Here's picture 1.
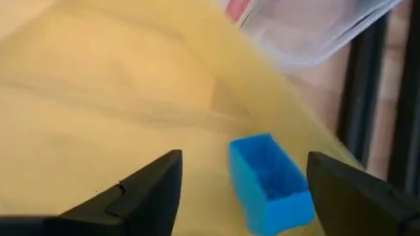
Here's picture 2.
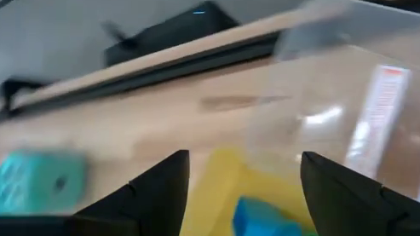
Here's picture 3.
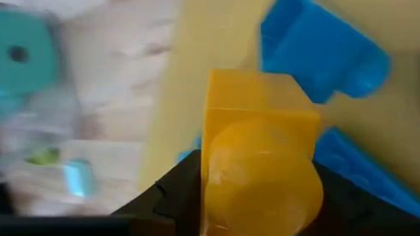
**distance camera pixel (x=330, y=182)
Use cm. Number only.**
7.5

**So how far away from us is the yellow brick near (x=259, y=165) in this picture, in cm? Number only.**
6.0

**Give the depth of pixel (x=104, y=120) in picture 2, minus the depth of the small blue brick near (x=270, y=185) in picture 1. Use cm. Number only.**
24.7

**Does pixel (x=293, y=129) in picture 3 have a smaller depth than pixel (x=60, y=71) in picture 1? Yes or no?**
Yes

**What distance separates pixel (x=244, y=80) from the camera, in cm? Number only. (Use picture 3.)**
9.8

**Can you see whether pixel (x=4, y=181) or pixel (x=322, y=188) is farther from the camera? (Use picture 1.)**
pixel (x=4, y=181)

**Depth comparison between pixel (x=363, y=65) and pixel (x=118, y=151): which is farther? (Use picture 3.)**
pixel (x=118, y=151)

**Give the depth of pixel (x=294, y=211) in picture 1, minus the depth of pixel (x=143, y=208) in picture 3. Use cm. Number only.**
9.1

